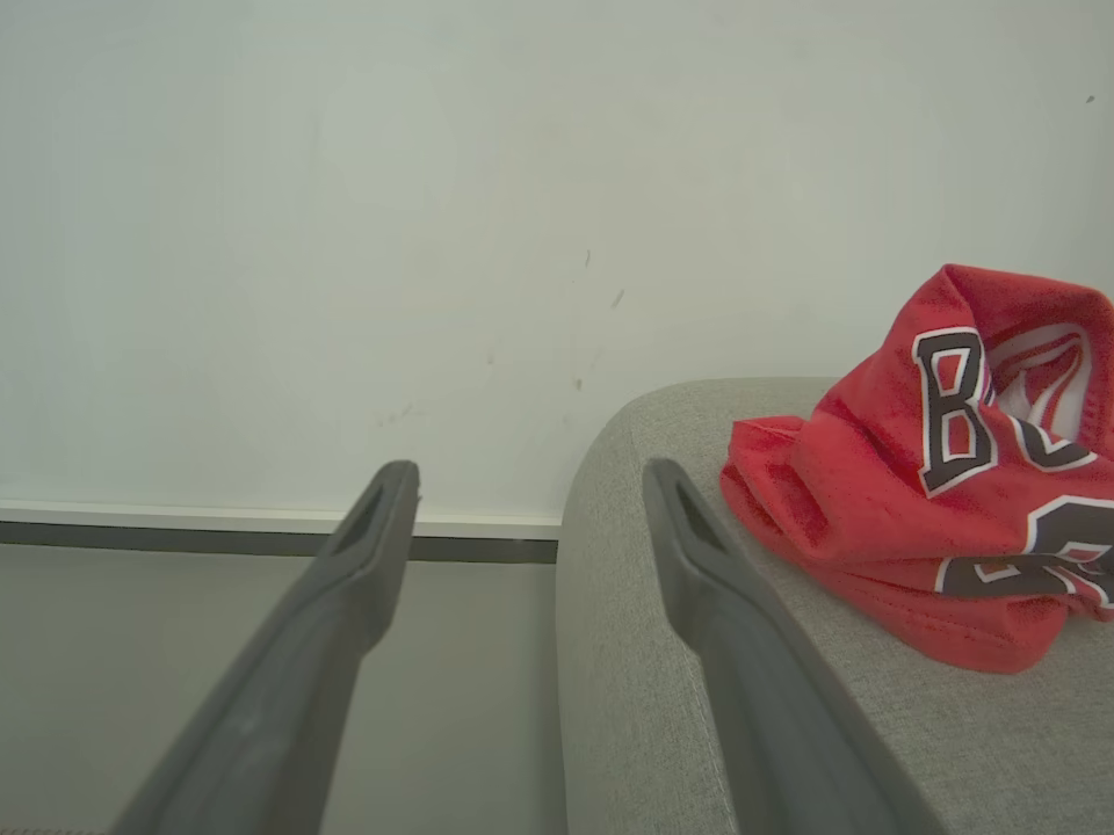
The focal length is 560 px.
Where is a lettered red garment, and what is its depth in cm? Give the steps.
Pixel: (975, 494)
Opposite edges: (879, 350), (1075, 611)
Size in the image = √((1075 − 879)² + (611 − 350)²) = 326 px
Real size ≈ 11.8 cm
Depth = focal length × real size ÷ size in the image = 560 × 11.8 ÷ 326 = 20.3 cm
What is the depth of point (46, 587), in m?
0.624
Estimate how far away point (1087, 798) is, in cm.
16.3
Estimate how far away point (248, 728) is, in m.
0.060
